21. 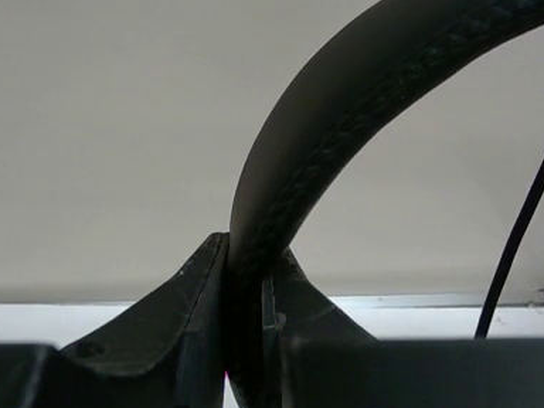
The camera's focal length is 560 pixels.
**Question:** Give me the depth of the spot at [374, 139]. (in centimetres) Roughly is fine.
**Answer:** 56cm.

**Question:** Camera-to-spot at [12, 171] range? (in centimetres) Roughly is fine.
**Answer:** 52cm.

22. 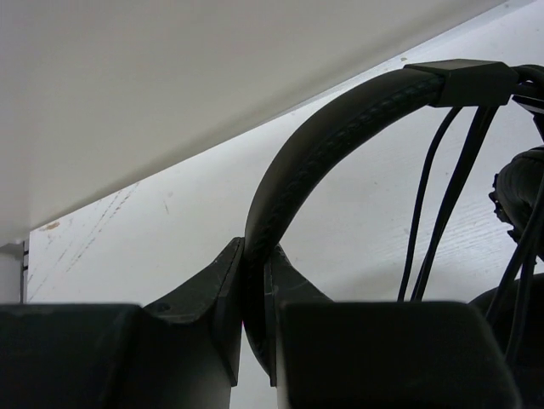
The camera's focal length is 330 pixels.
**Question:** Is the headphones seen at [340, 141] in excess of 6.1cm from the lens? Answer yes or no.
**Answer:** Yes.

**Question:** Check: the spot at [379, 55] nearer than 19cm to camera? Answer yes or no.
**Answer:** No.

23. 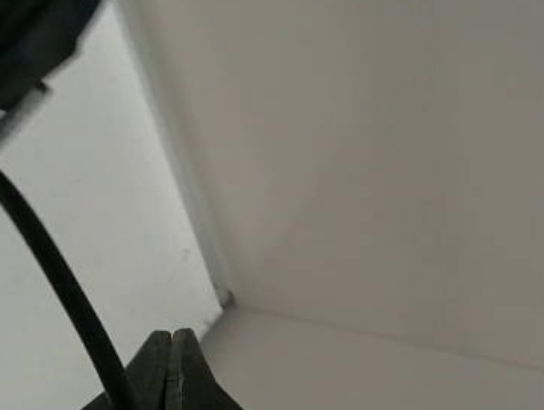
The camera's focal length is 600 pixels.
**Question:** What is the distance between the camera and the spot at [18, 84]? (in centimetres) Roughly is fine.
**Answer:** 24cm.

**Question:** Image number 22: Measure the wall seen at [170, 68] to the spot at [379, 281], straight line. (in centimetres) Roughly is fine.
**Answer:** 33cm.

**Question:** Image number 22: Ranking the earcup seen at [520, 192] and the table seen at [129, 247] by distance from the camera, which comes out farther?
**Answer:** The table.

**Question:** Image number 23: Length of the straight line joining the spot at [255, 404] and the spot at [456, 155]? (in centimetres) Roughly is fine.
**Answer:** 35cm.

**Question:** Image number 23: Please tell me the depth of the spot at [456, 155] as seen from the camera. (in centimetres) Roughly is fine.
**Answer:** 53cm.

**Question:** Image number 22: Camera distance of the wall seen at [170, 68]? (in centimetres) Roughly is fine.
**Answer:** 37cm.

